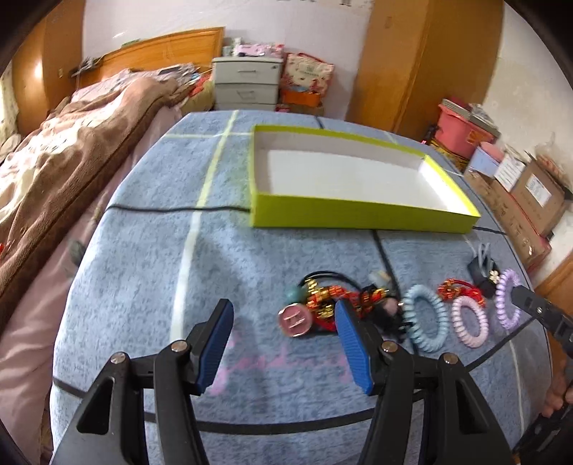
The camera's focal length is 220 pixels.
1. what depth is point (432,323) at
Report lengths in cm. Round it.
~14 cm
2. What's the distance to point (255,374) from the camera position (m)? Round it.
~0.11 m
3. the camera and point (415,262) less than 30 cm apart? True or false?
true
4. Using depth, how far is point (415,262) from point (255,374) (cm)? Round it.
~16 cm
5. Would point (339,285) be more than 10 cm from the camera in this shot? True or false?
true
